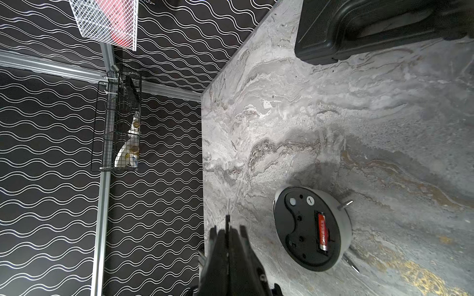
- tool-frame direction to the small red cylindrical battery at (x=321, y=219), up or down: down
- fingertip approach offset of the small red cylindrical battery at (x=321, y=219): 11 cm
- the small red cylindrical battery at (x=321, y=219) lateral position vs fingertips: right 14 cm
